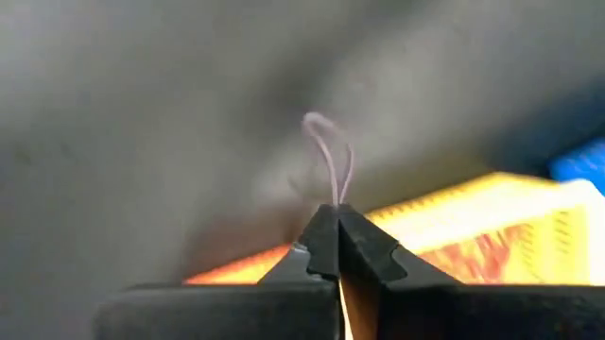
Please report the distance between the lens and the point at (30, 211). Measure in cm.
20.6 centimetres
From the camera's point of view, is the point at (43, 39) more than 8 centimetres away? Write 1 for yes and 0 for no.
1
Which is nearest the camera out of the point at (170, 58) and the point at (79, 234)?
the point at (170, 58)
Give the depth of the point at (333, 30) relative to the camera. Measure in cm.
18.2 centimetres
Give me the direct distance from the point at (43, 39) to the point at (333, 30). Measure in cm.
16.8 centimetres
